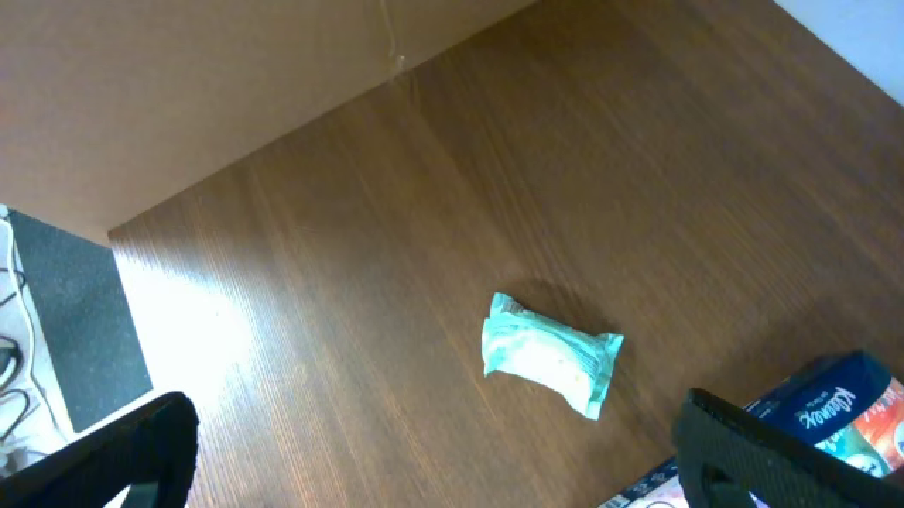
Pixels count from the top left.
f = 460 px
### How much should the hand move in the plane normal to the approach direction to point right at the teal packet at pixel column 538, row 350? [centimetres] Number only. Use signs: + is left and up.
[-7.3, -17.2]

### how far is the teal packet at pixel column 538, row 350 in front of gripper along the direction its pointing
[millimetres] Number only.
244

